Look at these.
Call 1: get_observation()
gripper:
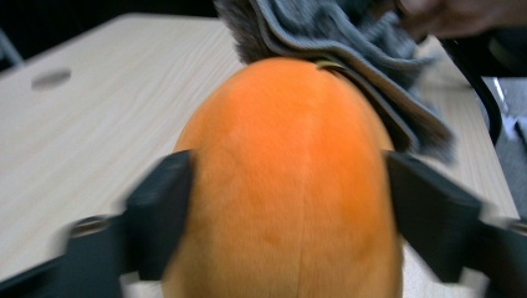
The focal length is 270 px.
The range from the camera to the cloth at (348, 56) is 12.6 centimetres.
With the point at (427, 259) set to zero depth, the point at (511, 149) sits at 108.9 centimetres.
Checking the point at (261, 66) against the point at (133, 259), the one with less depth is the point at (133, 259).
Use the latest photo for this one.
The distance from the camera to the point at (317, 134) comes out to 8.2 centimetres.
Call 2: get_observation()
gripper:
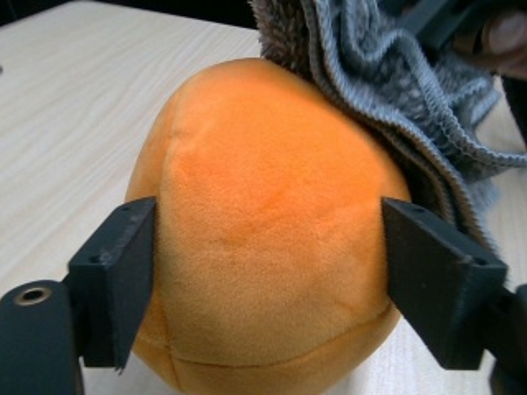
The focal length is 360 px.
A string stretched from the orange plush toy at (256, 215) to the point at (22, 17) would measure 156.5 centimetres.
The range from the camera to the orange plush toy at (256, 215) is 8.5 centimetres.
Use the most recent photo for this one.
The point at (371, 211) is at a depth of 9.5 centimetres.
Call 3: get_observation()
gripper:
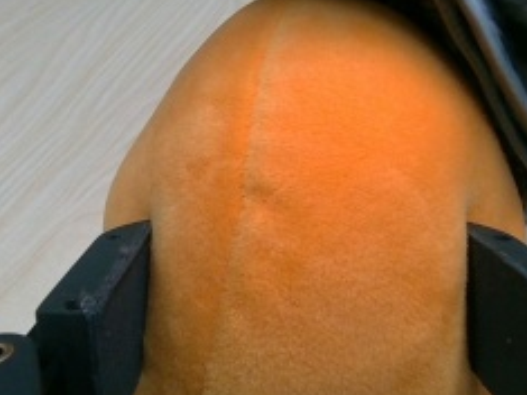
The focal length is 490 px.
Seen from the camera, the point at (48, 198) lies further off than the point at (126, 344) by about 16.4 centimetres.
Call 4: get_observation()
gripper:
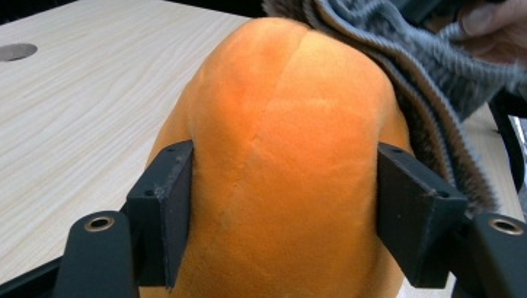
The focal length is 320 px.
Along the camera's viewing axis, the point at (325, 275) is 7.8 centimetres out.
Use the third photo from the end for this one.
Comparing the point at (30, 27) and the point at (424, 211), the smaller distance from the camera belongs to the point at (424, 211).
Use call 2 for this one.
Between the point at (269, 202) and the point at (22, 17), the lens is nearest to the point at (269, 202).
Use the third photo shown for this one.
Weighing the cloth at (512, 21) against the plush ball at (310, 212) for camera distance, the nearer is the plush ball.
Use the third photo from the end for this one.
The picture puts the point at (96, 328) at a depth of 6.4 centimetres.
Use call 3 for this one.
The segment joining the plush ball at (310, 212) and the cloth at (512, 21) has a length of 8.5 centimetres.
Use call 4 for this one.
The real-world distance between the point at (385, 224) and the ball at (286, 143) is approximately 3.5 centimetres.
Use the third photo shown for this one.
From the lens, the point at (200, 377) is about 7.3 centimetres away.
